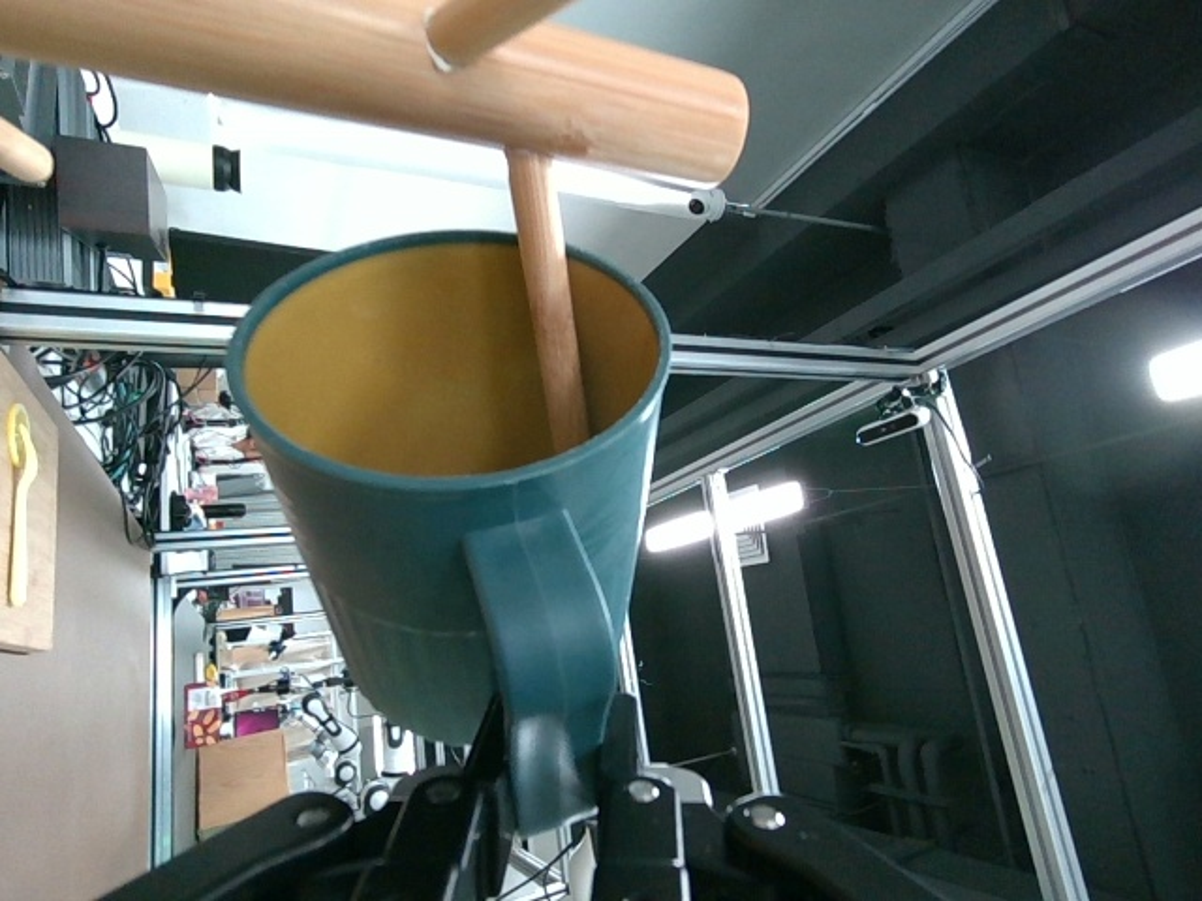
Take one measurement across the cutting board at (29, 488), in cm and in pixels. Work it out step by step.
Actual span ~ 24.8 cm
Edges: (29, 389), (29, 650)
Span in pixels = 650 - 389 = 261 px
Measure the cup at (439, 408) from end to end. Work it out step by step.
Actual span ~ 11.0 cm
Edges: (388, 720), (469, 233)
Span in pixels = sqrt((469 - 388)**2 + (720 - 233)**2) = 494 px
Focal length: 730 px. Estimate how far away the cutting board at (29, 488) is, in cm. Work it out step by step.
Depth = focal length * actual span / span in pixels = 730 * 24.8 / 261 = 69.4 cm
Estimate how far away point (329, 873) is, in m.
0.10
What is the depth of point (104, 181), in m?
0.67
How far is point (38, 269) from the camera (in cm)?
68.8
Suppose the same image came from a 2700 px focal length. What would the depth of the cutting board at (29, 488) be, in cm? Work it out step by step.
Depth = focal length * actual span / span in pixels = 2700 * 24.8 / 261 = 256.6 cm
